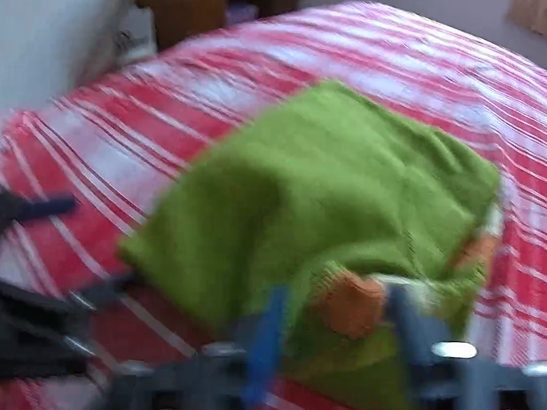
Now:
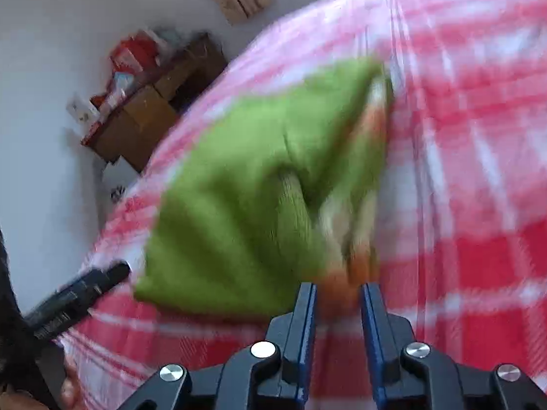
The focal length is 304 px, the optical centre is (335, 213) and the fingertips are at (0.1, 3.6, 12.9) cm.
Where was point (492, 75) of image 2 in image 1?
out of view
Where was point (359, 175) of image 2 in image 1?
[454, 310]
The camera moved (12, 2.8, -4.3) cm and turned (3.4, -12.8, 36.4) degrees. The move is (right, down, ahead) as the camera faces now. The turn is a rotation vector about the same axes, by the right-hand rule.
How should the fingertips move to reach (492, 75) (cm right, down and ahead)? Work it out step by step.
Match in image 1: out of view, so can't triangulate
Depth by eye: about 23.1 cm
Right of the camera: about 14.4 cm
Down from the camera: about -12.7 cm
From the fingertips = (right, down, depth) - fingertips = (14.4, -12.7, 23.1) - (0.1, 3.6, 12.9) = (14.3, -16.3, 10.2) cm
Between the fingers? no
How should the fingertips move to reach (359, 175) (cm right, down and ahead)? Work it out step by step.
Match in image 1: (454, 310)
Lens distortion: too large to triangulate
Depth by eye: about 18.0 cm
Right of the camera = (x - centre x) * depth / focal length = (359 - 335) * 18.0 / 304 = 1.4 cm
Down from the camera = (y - centre y) * depth / focal length = (175 - 213) * 18.0 / 304 = -2.2 cm
From the fingertips = (right, down, depth) - fingertips = (1.4, -2.2, 18.0) - (0.1, 3.6, 12.9) = (1.3, -5.8, 5.1) cm
Between the fingers? no
